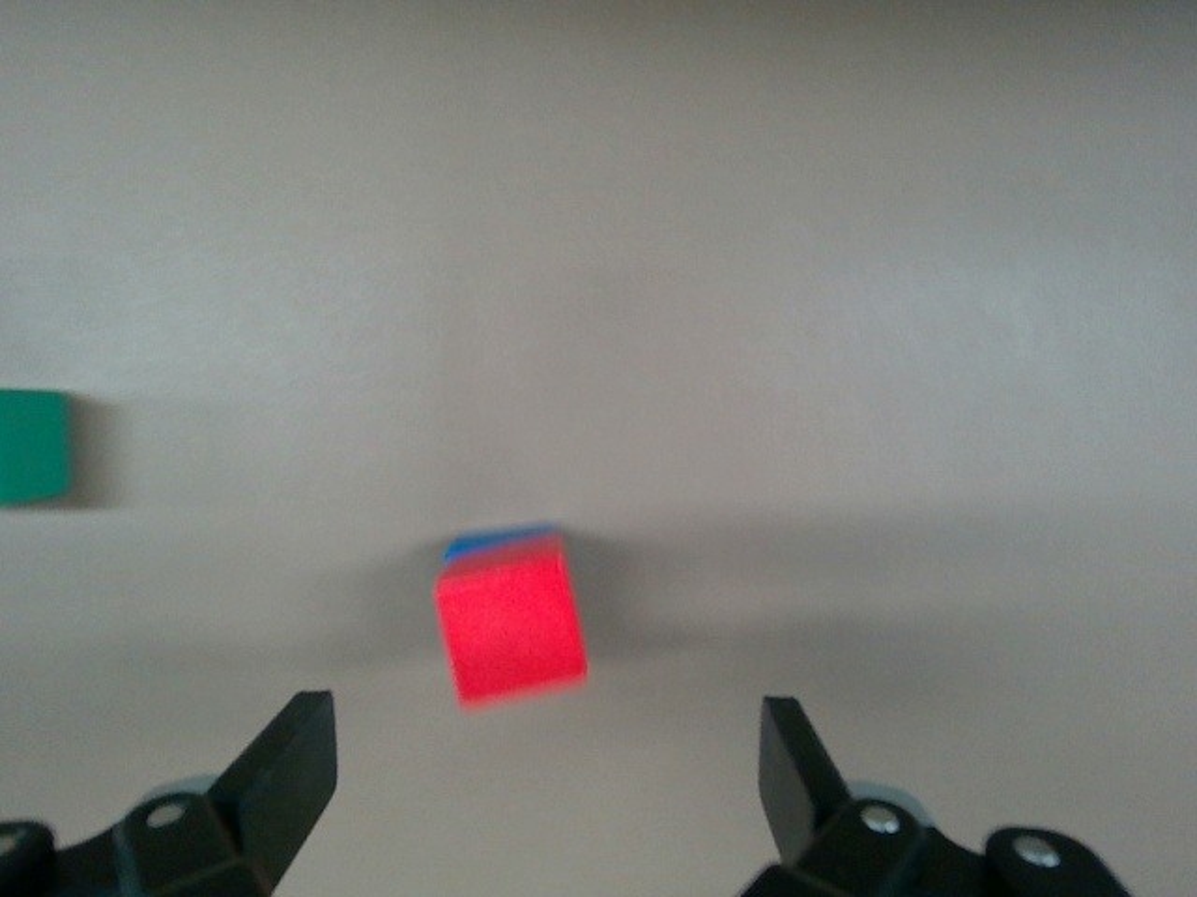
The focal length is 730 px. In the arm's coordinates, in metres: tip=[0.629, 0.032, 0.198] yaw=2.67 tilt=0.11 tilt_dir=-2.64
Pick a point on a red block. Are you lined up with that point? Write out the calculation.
Red block: at (511, 621)
Where the gripper would land: (553, 607)
Offset right in the picture ≈ -0.016 m
Offset up in the picture ≈ -0.005 m
Picture right, in the arm's axes = (cos(yaw), sin(yaw)) = (cos(2.67), sin(2.67)) = (-0.891, 0.454)
Picture up, in the arm's axes = (-sin(yaw), cos(yaw)) = (-0.454, -0.891)
Move = offset right * picture right + offset up * picture up = -0.016 * (-0.891, 0.454) + (-0.005) * (-0.454, -0.891) = (0.017, -0.003) m
New position = tip + move = (0.629, 0.032) + (0.017, -0.003) = (0.646, 0.029) m
Length of the move = sqrt(0.017^2 + (-0.003)^2) = 0.017 m
Lined up (within 0.02 m)? 0.017 < 0.02, so yes
